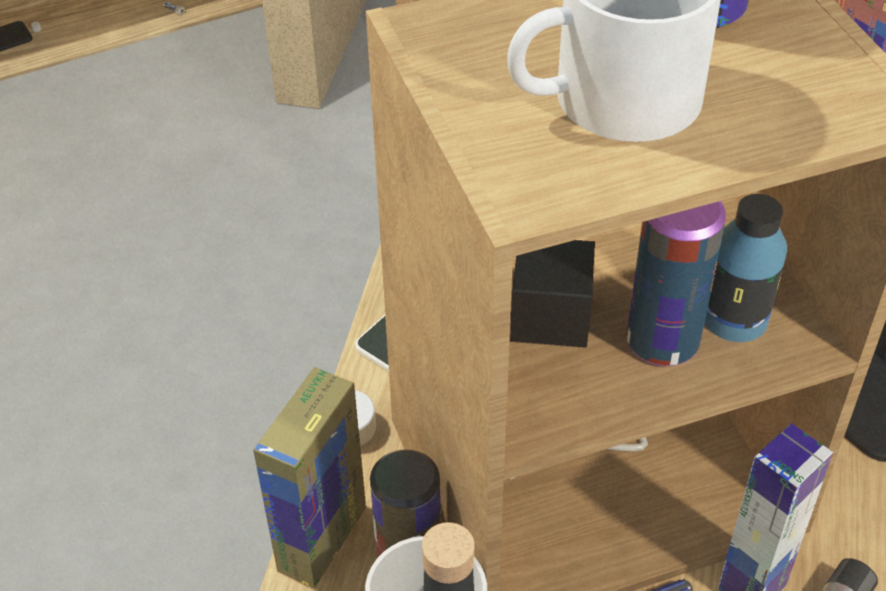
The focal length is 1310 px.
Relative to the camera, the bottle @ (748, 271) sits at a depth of 0.898 m.
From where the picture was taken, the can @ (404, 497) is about 0.974 m away.
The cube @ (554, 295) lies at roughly 0.911 m from the camera.
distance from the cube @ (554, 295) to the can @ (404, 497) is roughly 0.194 m
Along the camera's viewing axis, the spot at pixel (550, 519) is 1.104 m out.
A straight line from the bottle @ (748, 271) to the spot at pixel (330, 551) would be 0.419 m long.
